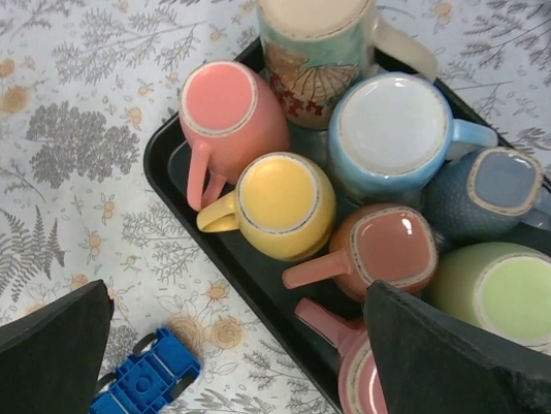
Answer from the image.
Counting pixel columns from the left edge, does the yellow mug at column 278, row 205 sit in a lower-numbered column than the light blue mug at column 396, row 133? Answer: yes
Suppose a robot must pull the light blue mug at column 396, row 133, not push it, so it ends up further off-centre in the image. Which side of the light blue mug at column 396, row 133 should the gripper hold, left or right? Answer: right
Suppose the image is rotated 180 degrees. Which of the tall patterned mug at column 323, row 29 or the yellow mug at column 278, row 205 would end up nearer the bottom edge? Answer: the tall patterned mug
